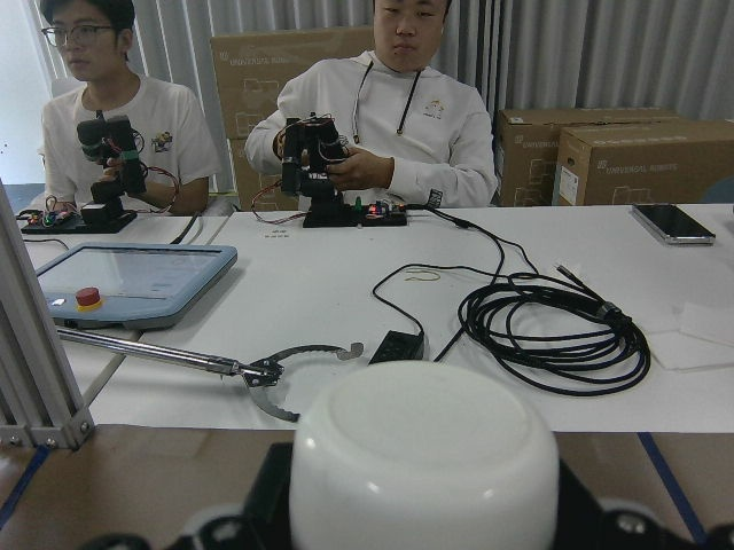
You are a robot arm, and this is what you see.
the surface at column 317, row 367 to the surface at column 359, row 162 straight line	59.4 centimetres
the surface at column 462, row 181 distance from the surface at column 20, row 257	99.3 centimetres
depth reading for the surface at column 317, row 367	63.4 centimetres
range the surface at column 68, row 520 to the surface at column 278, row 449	31.4 centimetres
